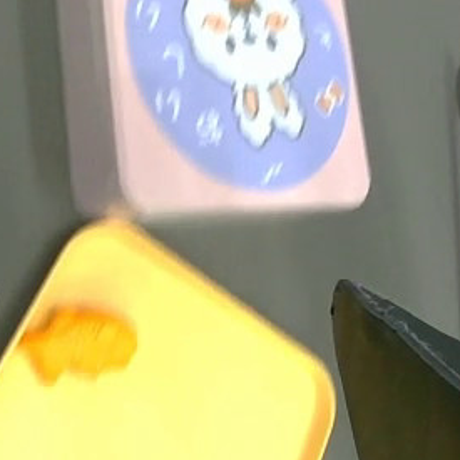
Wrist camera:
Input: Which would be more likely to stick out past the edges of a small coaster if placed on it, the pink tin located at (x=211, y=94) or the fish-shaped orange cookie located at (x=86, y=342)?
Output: the pink tin
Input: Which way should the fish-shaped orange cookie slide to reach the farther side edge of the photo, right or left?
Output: right
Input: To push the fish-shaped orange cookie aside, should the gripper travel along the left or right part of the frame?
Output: left
